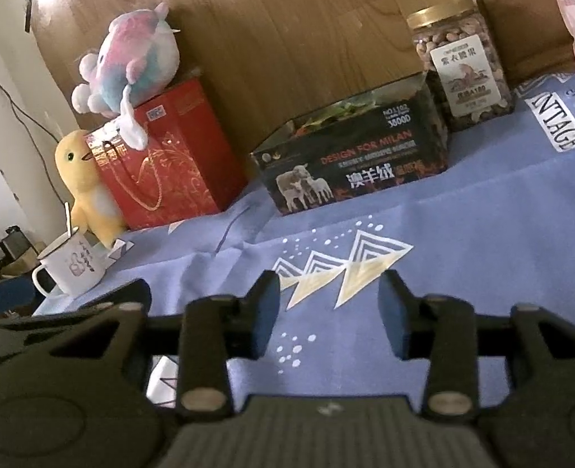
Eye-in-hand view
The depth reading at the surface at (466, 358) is 6.8 centimetres.
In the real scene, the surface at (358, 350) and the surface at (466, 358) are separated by 19.7 centimetres, point to point.
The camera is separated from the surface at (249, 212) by 53.8 centimetres.
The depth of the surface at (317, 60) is 58.2 centimetres.
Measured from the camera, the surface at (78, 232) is 60.3 centimetres away.
